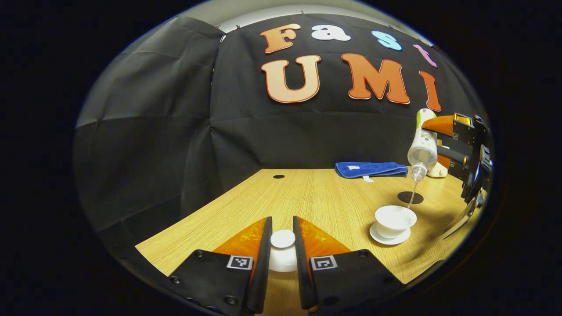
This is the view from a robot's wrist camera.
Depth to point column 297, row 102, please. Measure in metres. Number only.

0.632

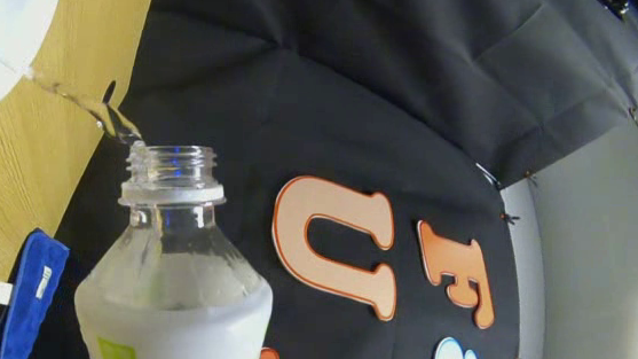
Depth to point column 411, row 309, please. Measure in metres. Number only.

0.729

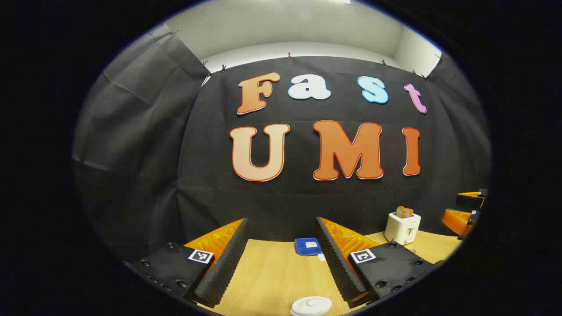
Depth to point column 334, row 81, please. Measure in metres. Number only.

0.669

